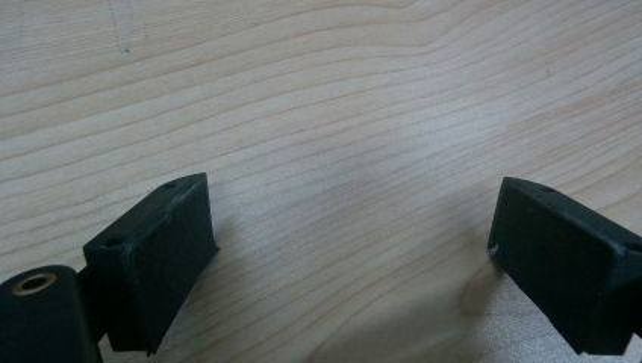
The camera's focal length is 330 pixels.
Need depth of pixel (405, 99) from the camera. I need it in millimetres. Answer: 126
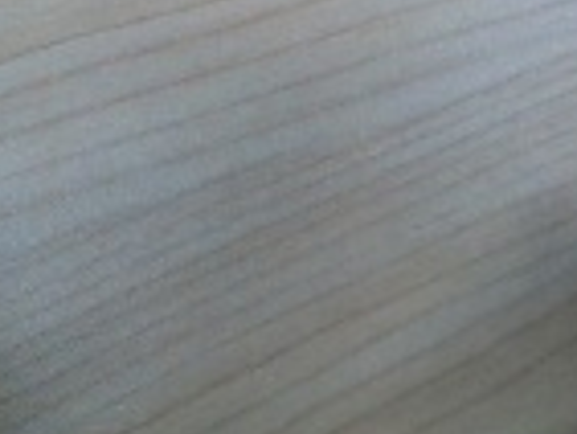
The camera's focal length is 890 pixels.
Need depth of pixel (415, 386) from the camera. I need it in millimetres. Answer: 102
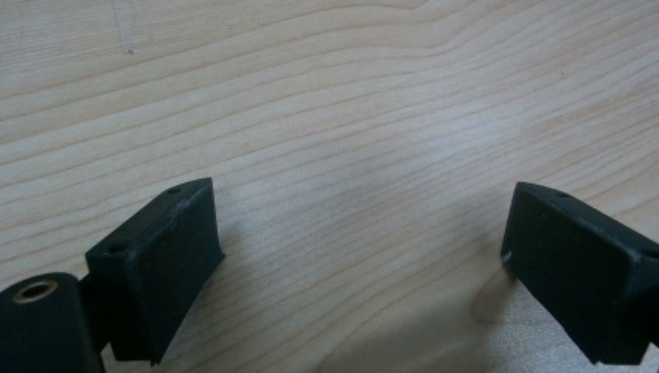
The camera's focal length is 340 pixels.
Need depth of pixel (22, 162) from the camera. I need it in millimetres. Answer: 114
